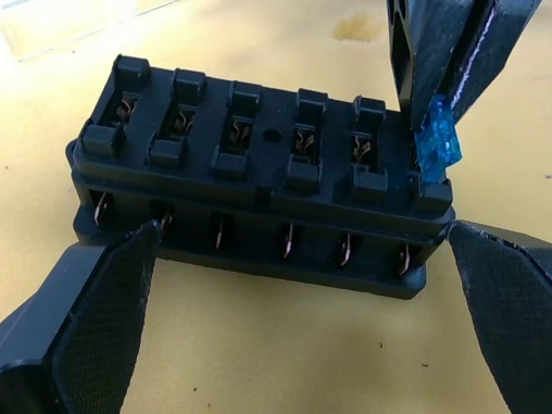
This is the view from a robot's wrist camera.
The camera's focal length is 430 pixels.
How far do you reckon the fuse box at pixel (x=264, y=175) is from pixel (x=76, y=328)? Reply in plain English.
Pixel (x=76, y=328) lies at a distance from the fuse box at pixel (x=264, y=175) of about 5.7 centimetres.
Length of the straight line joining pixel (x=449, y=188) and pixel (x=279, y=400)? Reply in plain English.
The actual distance between pixel (x=449, y=188) and pixel (x=279, y=400) is close to 6.5 centimetres.
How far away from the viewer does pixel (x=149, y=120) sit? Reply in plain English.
Pixel (x=149, y=120) lies at roughly 11.1 centimetres from the camera.
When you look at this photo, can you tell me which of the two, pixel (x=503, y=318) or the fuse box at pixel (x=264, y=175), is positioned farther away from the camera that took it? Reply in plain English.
Between pixel (x=503, y=318) and the fuse box at pixel (x=264, y=175), the greater distance from the camera belongs to the fuse box at pixel (x=264, y=175).
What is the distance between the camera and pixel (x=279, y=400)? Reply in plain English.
Pixel (x=279, y=400) sits 10.6 centimetres from the camera.
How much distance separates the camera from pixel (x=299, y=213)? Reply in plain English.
Pixel (x=299, y=213) sits 10.5 centimetres from the camera.
